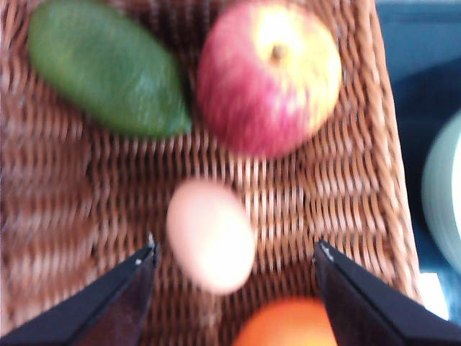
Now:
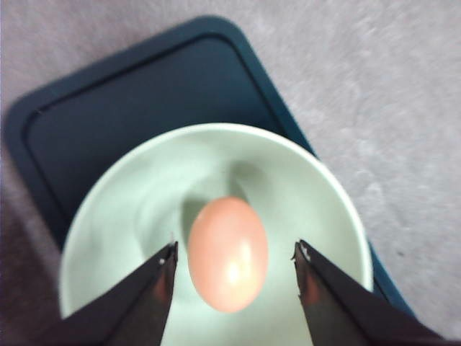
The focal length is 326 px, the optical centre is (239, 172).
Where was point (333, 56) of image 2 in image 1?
out of view
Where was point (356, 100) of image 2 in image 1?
out of view
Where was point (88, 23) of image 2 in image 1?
out of view
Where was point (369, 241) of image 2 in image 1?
out of view
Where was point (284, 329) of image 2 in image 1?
out of view
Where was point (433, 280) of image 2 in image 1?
out of view
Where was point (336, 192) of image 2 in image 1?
out of view
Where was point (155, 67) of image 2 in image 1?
out of view
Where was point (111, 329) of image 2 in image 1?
on the gripper
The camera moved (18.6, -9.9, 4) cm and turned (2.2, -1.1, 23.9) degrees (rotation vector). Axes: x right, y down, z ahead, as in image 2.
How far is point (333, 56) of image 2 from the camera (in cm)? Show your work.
Match in image 1: out of view, so can't triangulate
Depth ≈ 24.2 cm
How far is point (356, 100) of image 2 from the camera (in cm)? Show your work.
Match in image 1: out of view, so can't triangulate
Depth ≈ 23.8 cm
